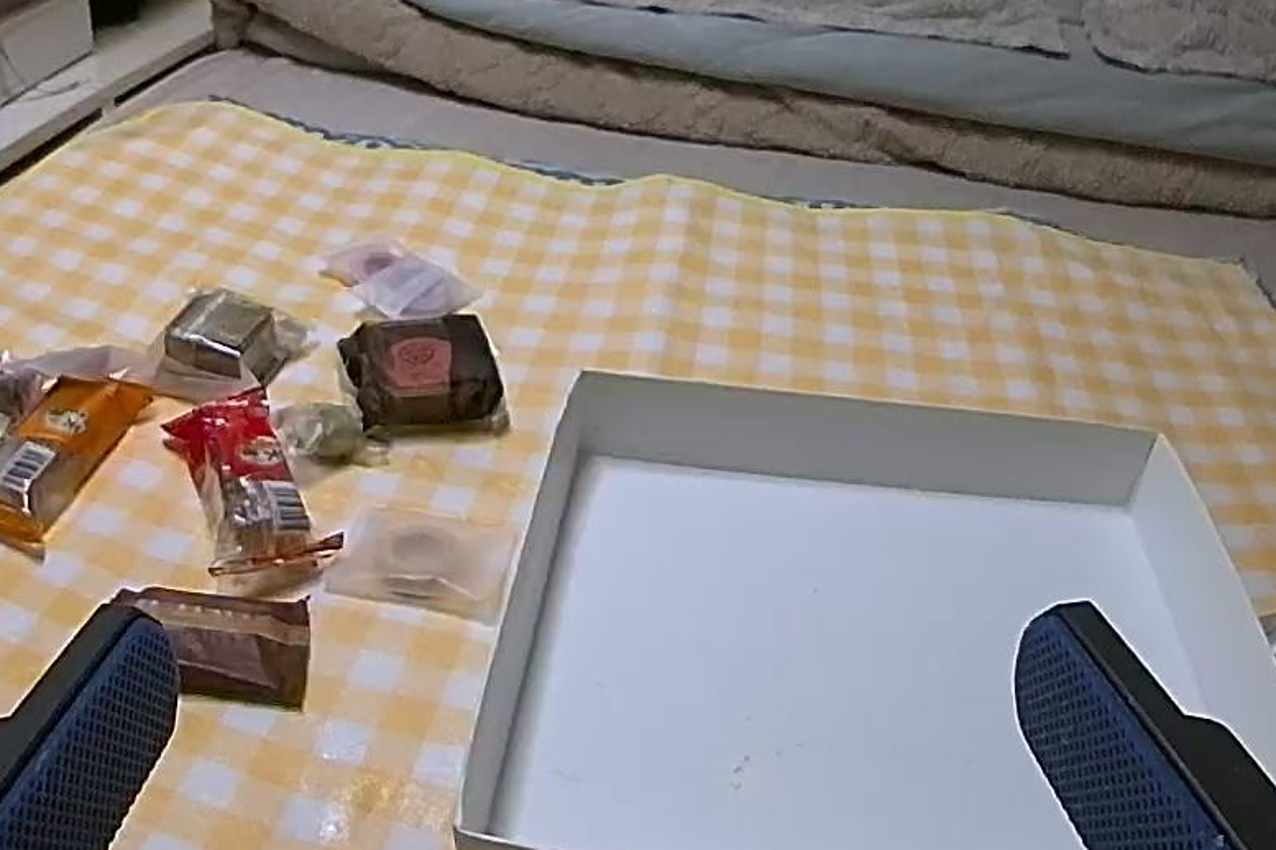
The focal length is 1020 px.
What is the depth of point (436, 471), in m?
0.492
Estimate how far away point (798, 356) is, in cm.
59.4
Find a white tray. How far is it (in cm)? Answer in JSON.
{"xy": [744, 719], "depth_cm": 36.8}
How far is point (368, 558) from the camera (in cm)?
43.2
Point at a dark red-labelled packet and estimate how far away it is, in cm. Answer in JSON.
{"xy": [416, 378], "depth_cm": 52.2}
